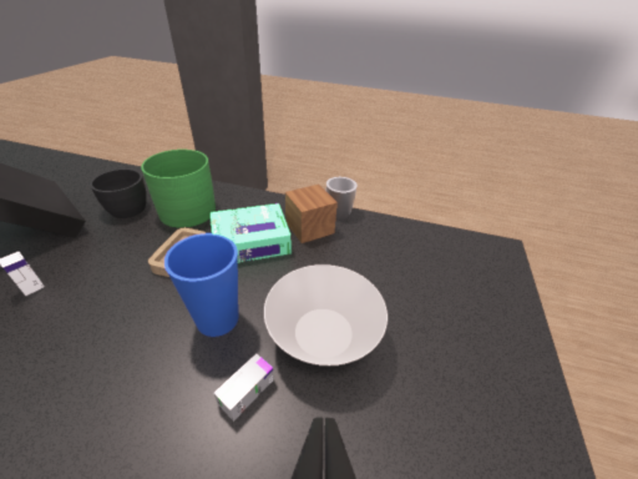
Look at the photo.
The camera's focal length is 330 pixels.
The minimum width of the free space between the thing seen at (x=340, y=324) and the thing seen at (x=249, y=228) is 8.1 centimeters.
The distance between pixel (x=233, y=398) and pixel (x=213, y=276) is 11.0 centimeters.
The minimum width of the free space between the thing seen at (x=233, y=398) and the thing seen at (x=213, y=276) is 5.4 centimeters.
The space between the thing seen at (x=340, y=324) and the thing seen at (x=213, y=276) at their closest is 3.3 centimeters.
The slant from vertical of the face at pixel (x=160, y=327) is 90°.
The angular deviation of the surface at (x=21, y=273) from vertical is 0°.
